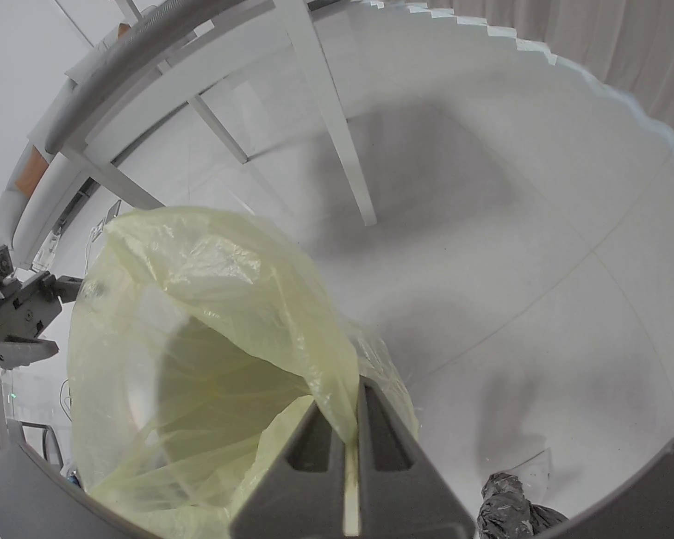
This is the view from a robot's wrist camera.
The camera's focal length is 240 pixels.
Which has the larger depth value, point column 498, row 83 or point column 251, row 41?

Point column 498, row 83.

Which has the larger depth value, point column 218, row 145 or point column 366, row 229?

Point column 218, row 145.

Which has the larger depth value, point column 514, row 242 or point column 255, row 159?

Point column 255, row 159.

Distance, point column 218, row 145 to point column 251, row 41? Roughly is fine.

80 centimetres.

